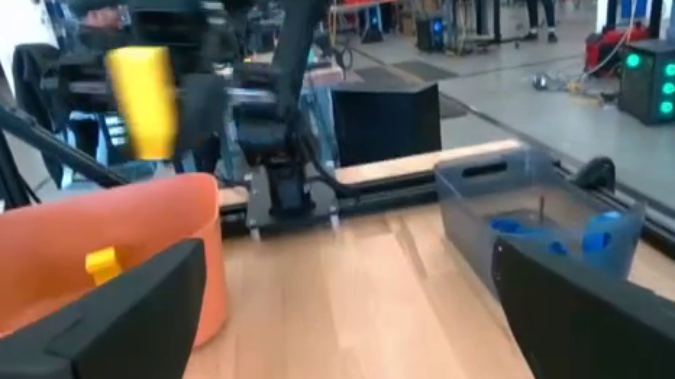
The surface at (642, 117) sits 124 in from the camera.
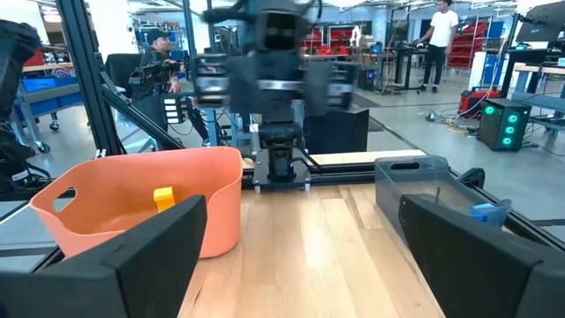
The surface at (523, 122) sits 112 in from the camera.
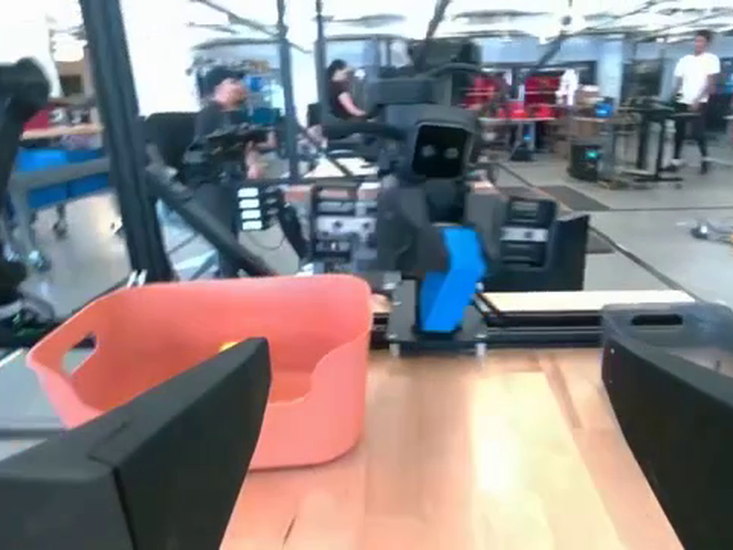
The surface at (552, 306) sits 27 in from the camera.
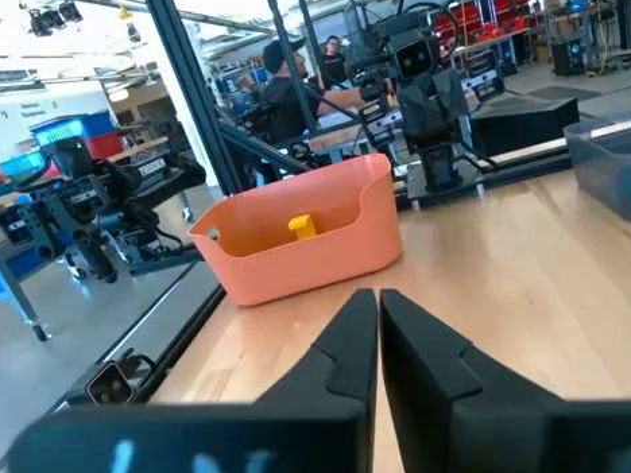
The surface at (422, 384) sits 3 in from the camera.
